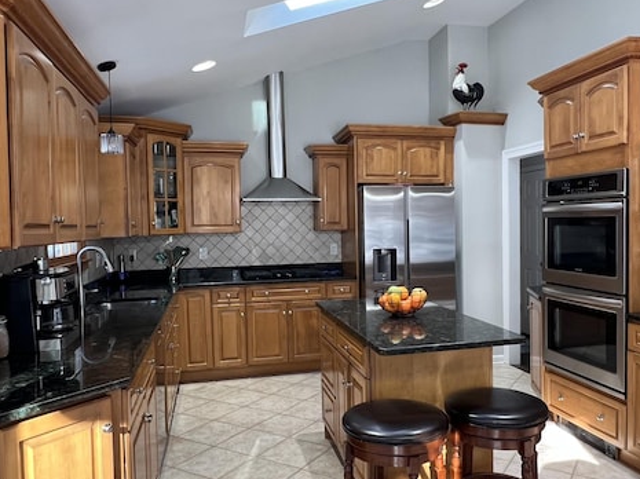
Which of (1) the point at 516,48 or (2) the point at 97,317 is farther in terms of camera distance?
(1) the point at 516,48

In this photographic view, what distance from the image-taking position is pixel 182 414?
13.7ft

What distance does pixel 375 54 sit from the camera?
5.91m

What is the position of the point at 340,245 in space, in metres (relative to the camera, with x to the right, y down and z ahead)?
(0.23, 0.07, 5.89)

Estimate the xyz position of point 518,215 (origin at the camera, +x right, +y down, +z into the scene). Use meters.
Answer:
(1.97, -0.24, 5.30)

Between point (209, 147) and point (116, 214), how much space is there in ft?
4.17

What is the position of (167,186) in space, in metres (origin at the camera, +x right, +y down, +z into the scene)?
(-1.39, -0.48, 5.08)

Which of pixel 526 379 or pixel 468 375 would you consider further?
pixel 526 379

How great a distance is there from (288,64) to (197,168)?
1333 mm

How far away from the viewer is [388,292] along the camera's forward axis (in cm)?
293

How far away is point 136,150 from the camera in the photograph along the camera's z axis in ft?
16.0

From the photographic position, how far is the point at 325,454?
11.0 feet

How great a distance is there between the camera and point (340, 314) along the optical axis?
303 cm

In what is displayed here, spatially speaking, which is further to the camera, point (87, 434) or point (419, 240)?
point (419, 240)

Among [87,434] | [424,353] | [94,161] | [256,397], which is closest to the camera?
[87,434]

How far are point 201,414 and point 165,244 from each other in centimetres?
197

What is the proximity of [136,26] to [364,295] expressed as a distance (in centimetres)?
307

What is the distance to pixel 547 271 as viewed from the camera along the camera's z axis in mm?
3634

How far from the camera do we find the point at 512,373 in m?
4.94

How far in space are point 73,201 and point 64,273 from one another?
350mm

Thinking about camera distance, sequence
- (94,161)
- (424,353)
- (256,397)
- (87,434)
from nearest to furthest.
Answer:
(87,434)
(424,353)
(94,161)
(256,397)

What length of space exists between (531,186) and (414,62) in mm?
1871

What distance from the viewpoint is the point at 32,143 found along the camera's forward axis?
6.56 feet
